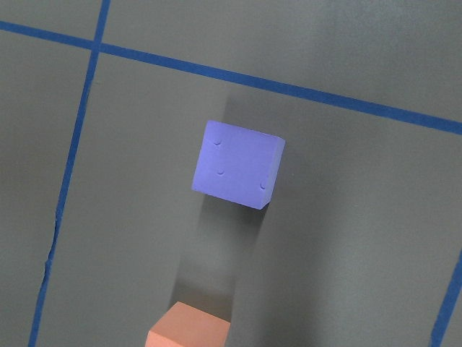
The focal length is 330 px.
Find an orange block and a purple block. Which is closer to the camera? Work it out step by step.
Orange block: at (189, 329), depth ≈ 30.8 cm
Purple block: at (237, 164), depth ≈ 26.8 cm
Compare the depths: 26.8 < 30.8
Closer: purple block
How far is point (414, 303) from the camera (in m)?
0.295
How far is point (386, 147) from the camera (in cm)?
29.5
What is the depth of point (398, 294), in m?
0.298
